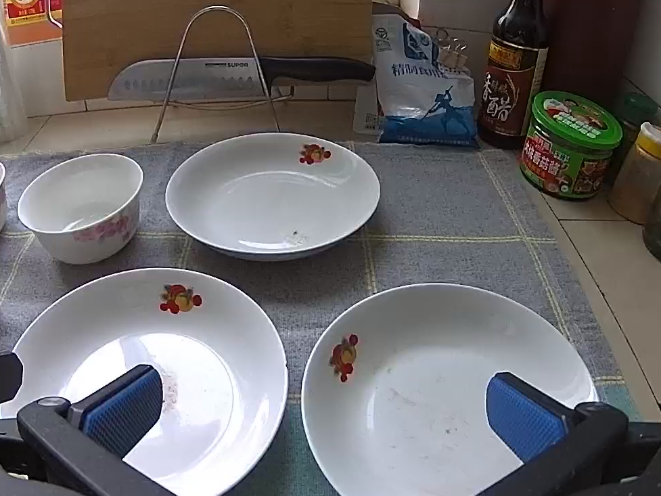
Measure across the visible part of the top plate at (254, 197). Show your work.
Real size ≈ 17.7 cm
Edge pixels: (166, 196), (379, 196)
Apparent size = 379 - 166 = 213 px
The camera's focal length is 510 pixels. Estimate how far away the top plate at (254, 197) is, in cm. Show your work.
Depth = focal length × real size / apparent size = 510 × 17.7 / 213 = 42.4 cm
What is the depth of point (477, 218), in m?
0.446
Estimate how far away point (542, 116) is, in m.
0.453
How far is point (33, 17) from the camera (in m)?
0.510
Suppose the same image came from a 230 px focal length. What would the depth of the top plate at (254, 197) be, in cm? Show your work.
Depth = focal length × real size / apparent size = 230 × 17.7 / 213 = 19.1 cm
